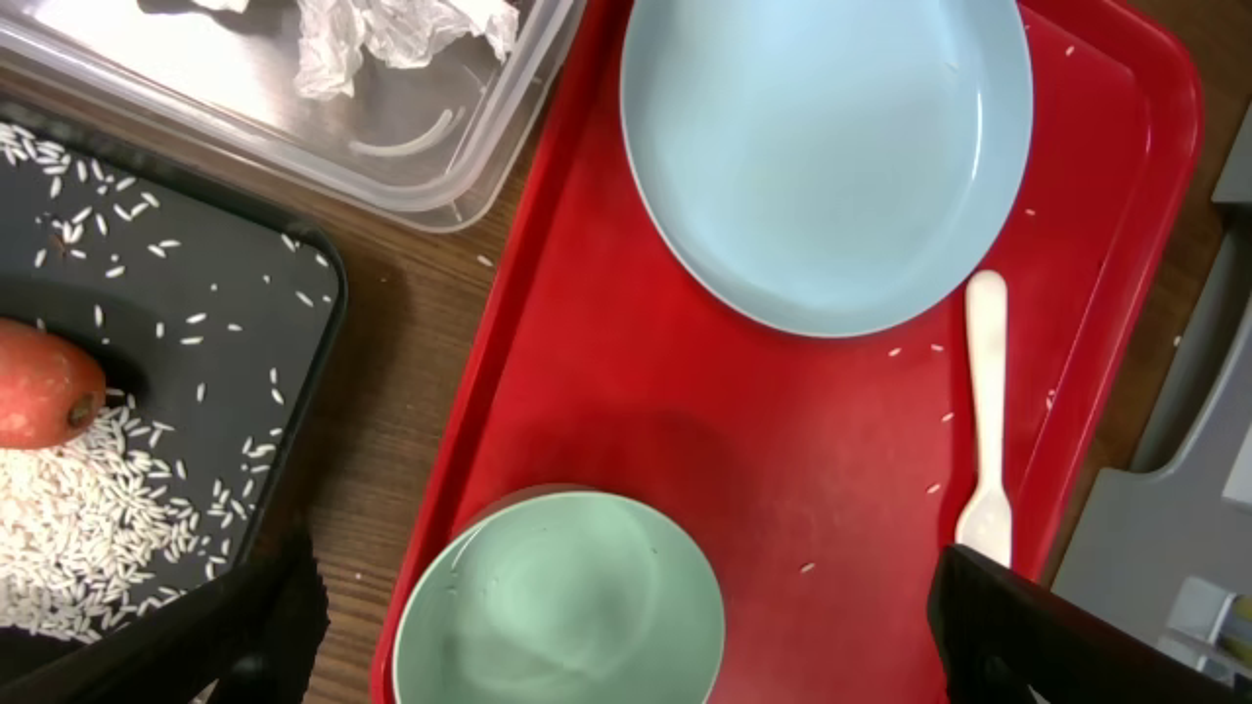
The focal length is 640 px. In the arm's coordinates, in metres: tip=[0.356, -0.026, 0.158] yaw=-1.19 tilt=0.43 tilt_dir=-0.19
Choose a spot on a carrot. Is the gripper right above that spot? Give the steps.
Carrot: at (40, 382)
Where the gripper would land: (525, 396)
Error right in the image: about -0.152 m
Error up in the image: about 0.013 m
Image right, in the arm's axes = (cos(yaw), sin(yaw)) = (cos(-1.19), sin(-1.19)) = (0.372, -0.928)
Image up, in the arm's axes = (-sin(yaw), cos(yaw)) = (0.928, 0.372)
Move = error right * image right + error up * image up = -0.152 * (0.372, -0.928) + 0.013 * (0.928, 0.372) = (-0.044, 0.146) m
Target = tip + move = (0.356, -0.026) + (-0.044, 0.146) = (0.312, 0.120) m
Length of the move = sqrt((-0.044)^2 + 0.146^2) = 0.152 m
Lined up (within 0.02 m)? 0.152 >= 0.02, so no
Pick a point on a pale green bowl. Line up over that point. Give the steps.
Pale green bowl: at (558, 607)
Where the gripper would land: (525, 396)
Error right in the image: about 0.013 m
Error up in the image: about -0.092 m
Image right, in the arm's axes = (cos(yaw), sin(yaw)) = (cos(-1.19), sin(-1.19)) = (0.372, -0.928)
Image up, in the arm's axes = (-sin(yaw), cos(yaw)) = (0.928, 0.372)
Move = error right * image right + error up * image up = 0.013 * (0.372, -0.928) + (-0.092) * (0.928, 0.372) = (-0.081, -0.046) m
Target = tip + move = (0.356, -0.026) + (-0.081, -0.046) = (0.275, -0.072) m
Length of the move = sqrt((-0.081)^2 + (-0.046)^2) = 0.093 m
Lined up before moving (within 0.02 m)? 0.093 >= 0.02, so no
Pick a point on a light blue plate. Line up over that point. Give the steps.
Light blue plate: at (832, 159)
Where the gripper would land: (525, 396)
Error right in the image: about 0.133 m
Error up in the image: about 0.101 m
Image right, in the arm's axes = (cos(yaw), sin(yaw)) = (cos(-1.19), sin(-1.19)) = (0.372, -0.928)
Image up, in the arm's axes = (-sin(yaw), cos(yaw)) = (0.928, 0.372)
Move = error right * image right + error up * image up = 0.133 * (0.372, -0.928) + 0.101 * (0.928, 0.372) = (0.143, -0.086) m
Target = tip + move = (0.356, -0.026) + (0.143, -0.086) = (0.499, -0.112) m
Length of the move = sqrt(0.143^2 + (-0.086)^2) = 0.167 m
Lined up before moving (within 0.02 m)? 0.167 >= 0.02, so no
